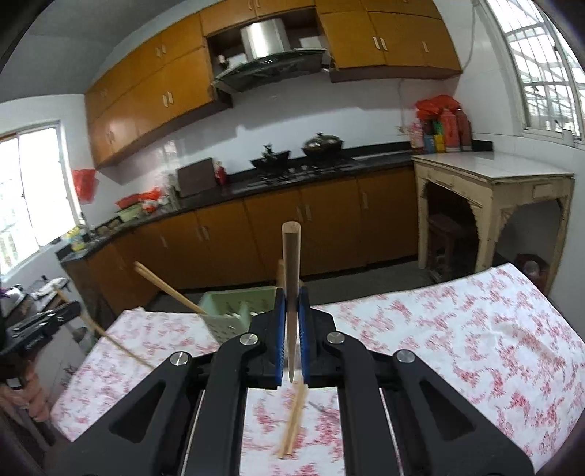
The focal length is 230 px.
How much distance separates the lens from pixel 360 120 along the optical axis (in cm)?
168.1

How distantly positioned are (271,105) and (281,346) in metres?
2.01

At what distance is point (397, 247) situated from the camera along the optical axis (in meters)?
1.52

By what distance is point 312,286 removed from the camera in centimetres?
163.0

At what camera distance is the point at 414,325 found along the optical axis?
0.37 meters

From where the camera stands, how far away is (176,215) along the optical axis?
5.086ft

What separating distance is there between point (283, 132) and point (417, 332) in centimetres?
181.9

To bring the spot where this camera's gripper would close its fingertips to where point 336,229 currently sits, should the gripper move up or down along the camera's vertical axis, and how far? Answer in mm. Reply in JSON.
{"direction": "up", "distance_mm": 91}

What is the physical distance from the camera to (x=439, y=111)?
131.8cm

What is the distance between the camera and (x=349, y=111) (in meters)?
1.66

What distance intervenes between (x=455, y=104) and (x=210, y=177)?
229.9 cm

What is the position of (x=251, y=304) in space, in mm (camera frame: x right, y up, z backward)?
(-70, -114, -371)

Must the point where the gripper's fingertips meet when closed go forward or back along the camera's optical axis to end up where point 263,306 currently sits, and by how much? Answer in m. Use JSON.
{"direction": "forward", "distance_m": 0.241}

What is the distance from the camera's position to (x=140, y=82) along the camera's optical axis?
4.248ft

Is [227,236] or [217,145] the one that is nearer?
[227,236]

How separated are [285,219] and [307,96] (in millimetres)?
1102

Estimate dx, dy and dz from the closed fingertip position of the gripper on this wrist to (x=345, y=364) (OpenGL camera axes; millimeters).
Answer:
(16, -5, 65)

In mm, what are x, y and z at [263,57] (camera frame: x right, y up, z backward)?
(-192, 1207, -1151)

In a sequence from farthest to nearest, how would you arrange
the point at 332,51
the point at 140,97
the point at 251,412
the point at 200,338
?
the point at 140,97 → the point at 332,51 → the point at 200,338 → the point at 251,412

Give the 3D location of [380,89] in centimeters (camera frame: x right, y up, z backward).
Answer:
(76.8, 128.7, -154.4)

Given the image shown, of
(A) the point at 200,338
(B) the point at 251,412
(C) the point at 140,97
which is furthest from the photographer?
(C) the point at 140,97

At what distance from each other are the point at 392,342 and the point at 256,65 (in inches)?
65.80

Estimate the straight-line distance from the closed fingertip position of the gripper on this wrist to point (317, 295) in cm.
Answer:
143.5

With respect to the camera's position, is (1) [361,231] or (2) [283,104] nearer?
(1) [361,231]

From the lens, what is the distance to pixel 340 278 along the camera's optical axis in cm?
162.7

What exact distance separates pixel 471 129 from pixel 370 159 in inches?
39.75

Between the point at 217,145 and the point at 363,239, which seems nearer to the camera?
the point at 363,239
